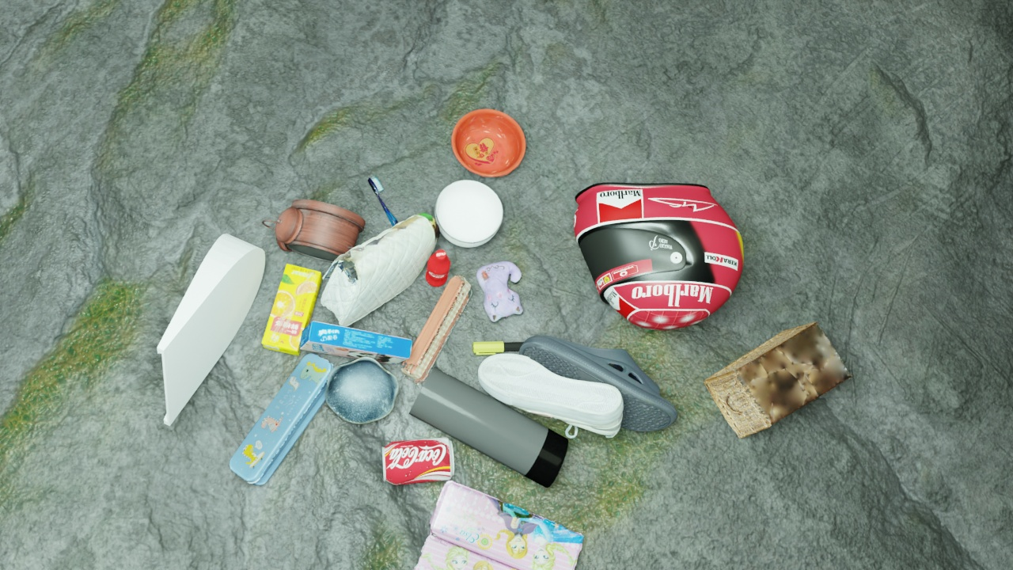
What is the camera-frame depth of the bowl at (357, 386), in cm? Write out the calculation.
Opposite edges: (325, 391), (398, 391)
Actual span across the view: about 11.2 cm
Apparent span = 398 - 325 = 73 px
Focal length: about 730 px
Depth = focal length * actual span / apparent span = 730 * 11.2 / 73 = 112.0 cm
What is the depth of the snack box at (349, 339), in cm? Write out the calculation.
Opposite edges: (302, 334), (410, 353)
Actual span across the view: about 16.7 cm
Apparent span = sqrt((410 - 302)^2 + (353 - 334)^2) = 110 px
Depth = focal length * actual span / apparent span = 730 * 16.7 / 110 = 110.8 cm
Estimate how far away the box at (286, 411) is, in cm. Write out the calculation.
Opposite edges: (328, 360), (242, 479)
Actual span across the view: about 22.0 cm
Apparent span = sqrt((328 - 242)^2 + (479 - 360)^2) = 147 px
Depth = focal length * actual span / apparent span = 730 * 22.0 / 147 = 109.3 cm
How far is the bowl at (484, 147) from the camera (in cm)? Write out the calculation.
Opposite edges: (451, 143), (526, 143)
Actual span across the view: about 13.2 cm
Apparent span = 526 - 451 = 75 px
Depth = focal length * actual span / apparent span = 730 * 13.2 / 75 = 128.5 cm
